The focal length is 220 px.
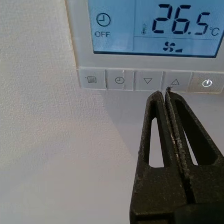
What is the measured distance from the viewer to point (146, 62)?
11.8 cm

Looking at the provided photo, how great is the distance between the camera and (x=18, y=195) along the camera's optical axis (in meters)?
0.272

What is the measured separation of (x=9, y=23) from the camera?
0.411 feet

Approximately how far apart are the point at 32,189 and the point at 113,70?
0.200 meters

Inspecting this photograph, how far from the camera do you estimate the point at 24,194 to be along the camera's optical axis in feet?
0.884

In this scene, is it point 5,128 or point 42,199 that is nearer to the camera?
point 5,128

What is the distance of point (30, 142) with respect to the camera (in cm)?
20.4

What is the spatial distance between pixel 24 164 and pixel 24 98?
9.1cm

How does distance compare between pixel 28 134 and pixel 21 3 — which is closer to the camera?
pixel 21 3

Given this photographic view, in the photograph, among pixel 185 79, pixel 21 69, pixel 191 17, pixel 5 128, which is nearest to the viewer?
pixel 191 17

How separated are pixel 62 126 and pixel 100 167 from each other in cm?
6.8

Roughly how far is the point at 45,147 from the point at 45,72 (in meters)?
0.085

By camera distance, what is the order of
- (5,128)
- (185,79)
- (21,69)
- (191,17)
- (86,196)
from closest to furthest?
1. (191,17)
2. (185,79)
3. (21,69)
4. (5,128)
5. (86,196)

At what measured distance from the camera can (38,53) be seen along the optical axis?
138 mm

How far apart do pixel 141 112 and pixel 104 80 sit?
2.08 inches

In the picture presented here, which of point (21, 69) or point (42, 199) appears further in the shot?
point (42, 199)

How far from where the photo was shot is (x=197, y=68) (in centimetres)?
11.8

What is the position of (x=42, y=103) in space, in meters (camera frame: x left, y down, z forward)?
(0.051, -0.006, 0.168)

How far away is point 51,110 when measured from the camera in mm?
174

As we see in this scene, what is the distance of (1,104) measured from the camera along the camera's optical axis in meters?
0.171

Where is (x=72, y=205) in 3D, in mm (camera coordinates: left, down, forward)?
(49, 119, 286)

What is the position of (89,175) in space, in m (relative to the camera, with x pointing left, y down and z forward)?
(0.023, 0.068, 0.239)

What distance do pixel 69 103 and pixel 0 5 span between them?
0.243 ft
